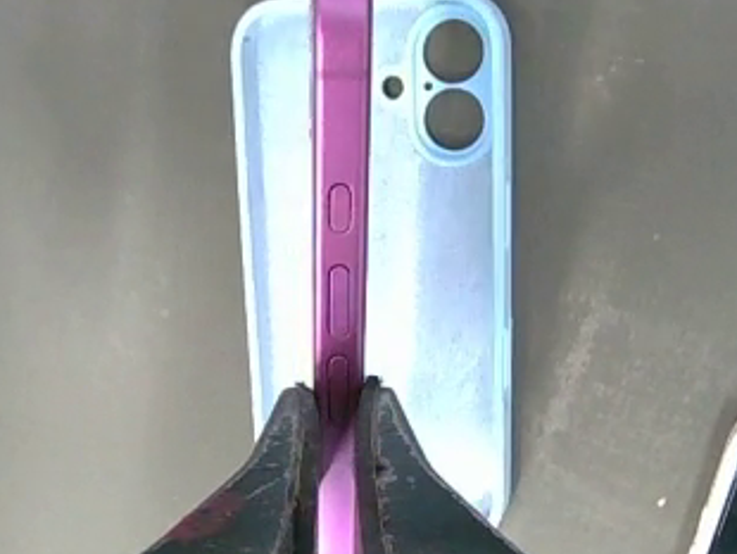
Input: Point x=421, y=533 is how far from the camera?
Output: 8.8cm
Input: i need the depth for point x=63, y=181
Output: 29.7cm
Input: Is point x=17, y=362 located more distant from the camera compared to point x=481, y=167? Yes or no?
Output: yes
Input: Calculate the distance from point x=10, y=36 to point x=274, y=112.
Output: 9.5cm
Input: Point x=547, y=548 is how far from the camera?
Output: 26.8cm
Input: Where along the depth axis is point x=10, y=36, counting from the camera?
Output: 29.1cm
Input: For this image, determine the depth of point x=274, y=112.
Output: 26.2cm
